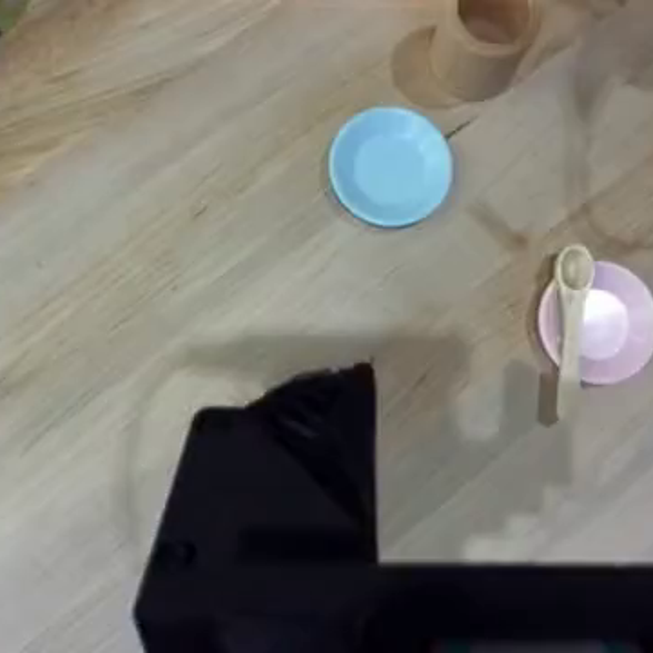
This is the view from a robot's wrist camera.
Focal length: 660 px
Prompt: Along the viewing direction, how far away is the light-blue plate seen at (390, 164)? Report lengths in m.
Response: 0.43m

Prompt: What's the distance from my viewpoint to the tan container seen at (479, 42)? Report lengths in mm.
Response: 387mm

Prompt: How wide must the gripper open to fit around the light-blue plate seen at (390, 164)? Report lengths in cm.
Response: 8cm

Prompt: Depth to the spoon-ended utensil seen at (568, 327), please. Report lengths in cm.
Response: 42cm

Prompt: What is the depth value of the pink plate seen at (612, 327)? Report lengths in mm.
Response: 428mm

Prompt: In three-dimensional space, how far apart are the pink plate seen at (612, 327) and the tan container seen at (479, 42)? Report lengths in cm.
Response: 19cm

